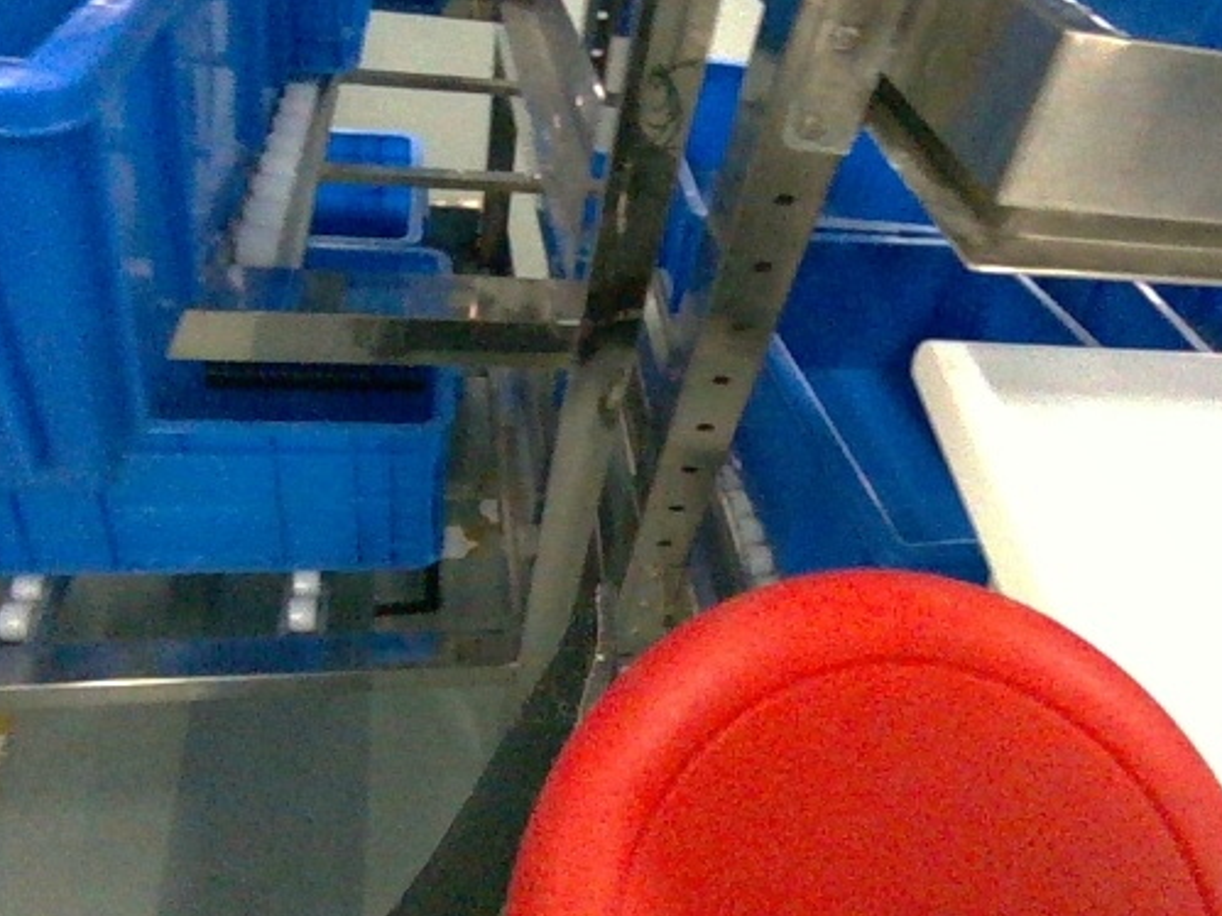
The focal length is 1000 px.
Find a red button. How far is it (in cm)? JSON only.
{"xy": [907, 797], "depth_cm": 6.9}
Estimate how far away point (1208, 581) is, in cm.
44.1
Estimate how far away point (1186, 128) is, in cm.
38.8
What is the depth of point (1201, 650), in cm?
41.5
